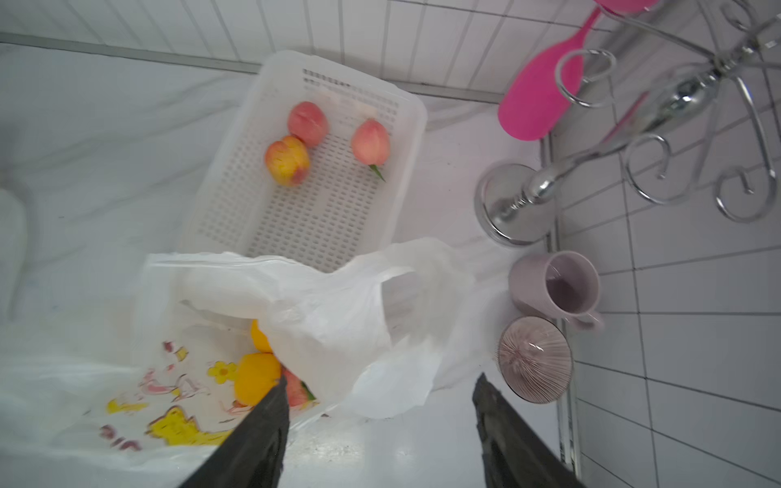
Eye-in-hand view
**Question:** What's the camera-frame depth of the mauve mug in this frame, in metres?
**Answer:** 0.436 metres.

